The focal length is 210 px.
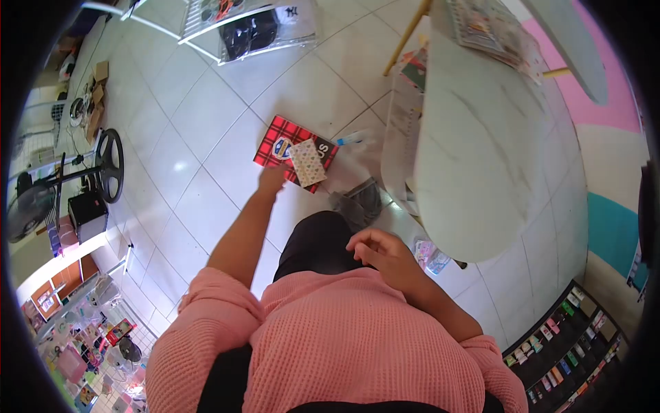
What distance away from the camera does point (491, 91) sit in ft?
0.76

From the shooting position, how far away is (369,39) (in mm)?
575

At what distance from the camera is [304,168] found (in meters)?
0.66

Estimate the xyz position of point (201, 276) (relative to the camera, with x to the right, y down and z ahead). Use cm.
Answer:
(-22.3, 10.7, 30.1)

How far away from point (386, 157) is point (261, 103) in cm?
47.2

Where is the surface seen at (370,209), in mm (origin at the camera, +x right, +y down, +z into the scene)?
(137, -14, 740)

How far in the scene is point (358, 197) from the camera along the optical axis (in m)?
0.73

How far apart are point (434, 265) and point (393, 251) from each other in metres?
0.58

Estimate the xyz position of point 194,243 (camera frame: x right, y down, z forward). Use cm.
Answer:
(-63.2, 13.6, 82.3)

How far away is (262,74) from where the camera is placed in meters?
0.60

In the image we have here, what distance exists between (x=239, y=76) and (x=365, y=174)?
59.6 centimetres

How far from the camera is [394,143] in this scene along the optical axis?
55.3 cm

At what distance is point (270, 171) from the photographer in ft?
1.64

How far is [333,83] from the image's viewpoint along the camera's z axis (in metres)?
0.62

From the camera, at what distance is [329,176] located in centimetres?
71.1
